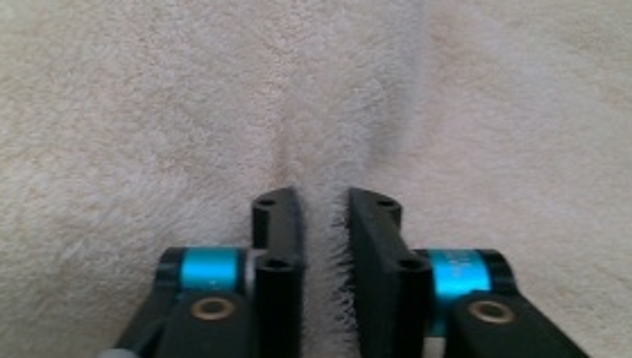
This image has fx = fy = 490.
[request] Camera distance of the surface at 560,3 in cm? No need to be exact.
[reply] Roughly 18 cm
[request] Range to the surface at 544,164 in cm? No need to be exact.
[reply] Roughly 14 cm
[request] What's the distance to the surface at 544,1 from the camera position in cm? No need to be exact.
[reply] Roughly 18 cm
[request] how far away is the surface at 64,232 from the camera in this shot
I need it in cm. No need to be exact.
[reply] Roughly 9 cm
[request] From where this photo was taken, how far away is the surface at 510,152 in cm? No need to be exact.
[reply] Roughly 14 cm
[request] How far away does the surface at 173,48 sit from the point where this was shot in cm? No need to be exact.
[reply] Roughly 14 cm
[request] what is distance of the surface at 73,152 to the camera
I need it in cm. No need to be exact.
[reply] Roughly 11 cm
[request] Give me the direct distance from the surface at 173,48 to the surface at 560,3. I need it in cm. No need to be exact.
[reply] Roughly 14 cm
